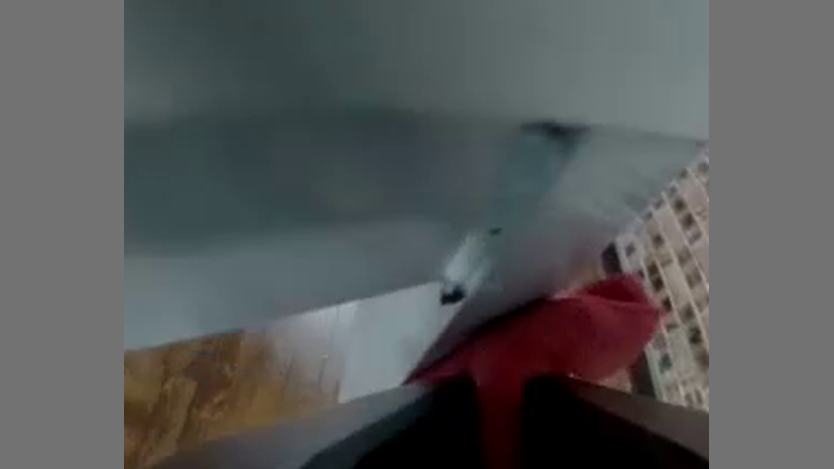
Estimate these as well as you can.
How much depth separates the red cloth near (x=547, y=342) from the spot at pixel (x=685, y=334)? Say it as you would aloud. fifty-five centimetres
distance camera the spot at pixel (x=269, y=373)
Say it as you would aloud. sixty-five centimetres
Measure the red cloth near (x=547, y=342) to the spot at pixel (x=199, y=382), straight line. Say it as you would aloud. seventy-four centimetres
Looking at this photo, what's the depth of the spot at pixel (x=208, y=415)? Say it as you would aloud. fifty-six centimetres
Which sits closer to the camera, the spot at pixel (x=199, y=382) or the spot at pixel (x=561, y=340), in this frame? the spot at pixel (x=561, y=340)
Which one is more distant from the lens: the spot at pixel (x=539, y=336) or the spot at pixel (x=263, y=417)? the spot at pixel (x=263, y=417)
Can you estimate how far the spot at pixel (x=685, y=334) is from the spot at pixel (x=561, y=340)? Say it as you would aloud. eighty-six centimetres
